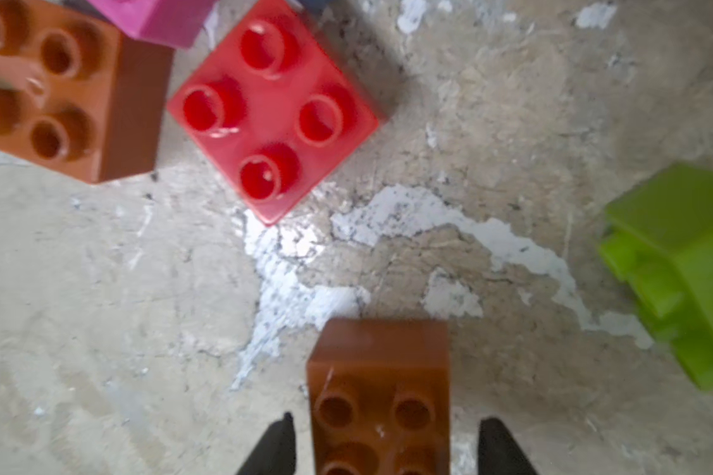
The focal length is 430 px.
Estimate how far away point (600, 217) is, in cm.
10.0
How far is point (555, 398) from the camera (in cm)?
11.0
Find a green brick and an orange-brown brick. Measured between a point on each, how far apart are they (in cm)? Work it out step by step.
Green brick: pixel (711, 246), depth ≈ 6.8 cm
Orange-brown brick: pixel (62, 102), depth ≈ 8.9 cm
Offset in the image plane ≈ 12.2 cm
Depth offset = 8.9 - 6.8 = 2.1 cm
Distance = √(offset in the image plane² + depth offset²) = √(12.2² + 2.1²) = 12.4 cm
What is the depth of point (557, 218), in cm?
10.1
